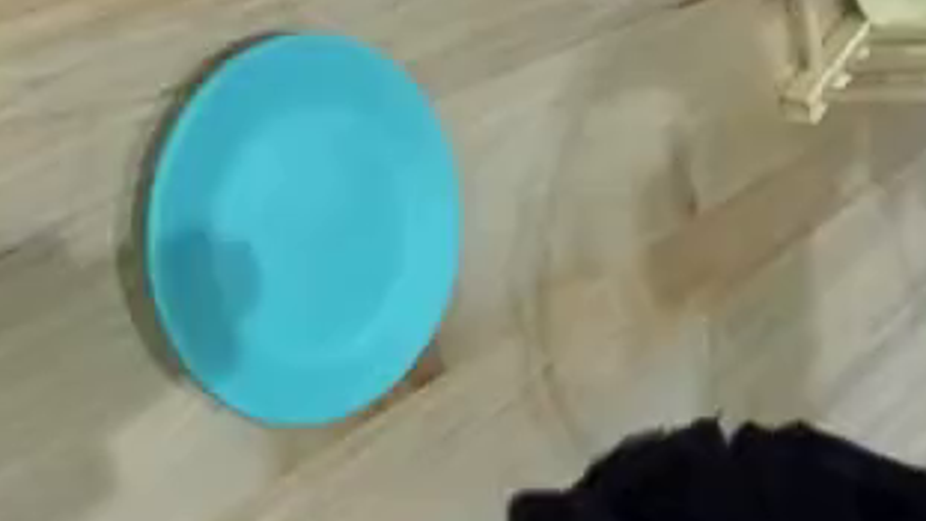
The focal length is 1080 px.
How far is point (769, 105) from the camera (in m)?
0.512
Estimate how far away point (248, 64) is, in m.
0.296
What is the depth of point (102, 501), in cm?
29.6
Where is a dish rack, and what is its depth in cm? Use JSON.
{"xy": [856, 61], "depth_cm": 53.1}
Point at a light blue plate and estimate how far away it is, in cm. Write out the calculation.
Position in the image: (305, 192)
Edge pixels: (302, 37), (302, 424)
Apparent span = 424 - 37 = 387 px
Actual span: about 11.3 cm
Depth = focal length * actual span / apparent span = 1080 * 11.3 / 387 = 31.5 cm
